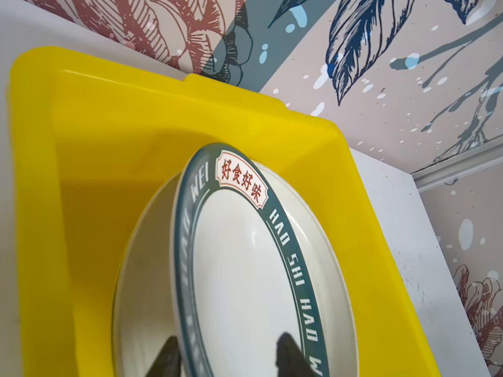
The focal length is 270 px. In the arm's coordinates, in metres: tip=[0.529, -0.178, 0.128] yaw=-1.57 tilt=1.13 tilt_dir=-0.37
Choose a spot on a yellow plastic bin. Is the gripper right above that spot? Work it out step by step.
Yellow plastic bin: pixel (38, 205)
Spot straight below the gripper: (214, 349)
Offset right in the picture: about -0.066 m
Offset up in the picture: about 0.038 m
Picture right, in the arm's axes = (cos(yaw), sin(yaw)) = (cos(-1.57), sin(-1.57)) = (0.001, -1.000)
Picture up, in the arm's axes = (-sin(yaw), cos(yaw)) = (1.000, 0.001)
Move = offset right * picture right + offset up * picture up = -0.066 * (0.001, -1.000) + 0.038 * (1.000, 0.001) = (0.038, 0.066) m
Goal = tip + move = (0.529, -0.178) + (0.038, 0.066) = (0.567, -0.112) m
Length of the move = sqrt(0.038^2 + 0.066^2) = 0.076 m
Lined up (within 0.02 m)? 0.076 >= 0.02, so no
